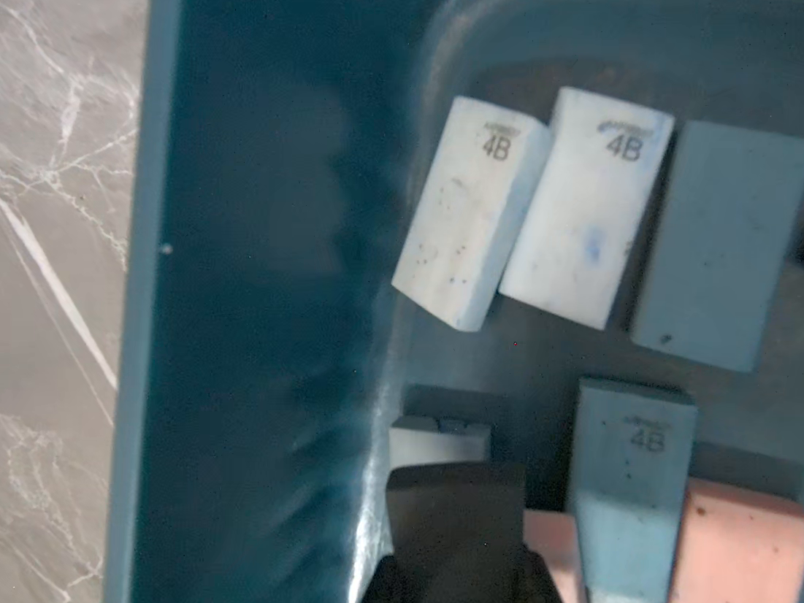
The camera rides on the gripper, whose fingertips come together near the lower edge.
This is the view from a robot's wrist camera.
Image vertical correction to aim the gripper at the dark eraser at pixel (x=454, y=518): Up.
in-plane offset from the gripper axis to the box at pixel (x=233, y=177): 0.04 meters left; 0.07 meters up.
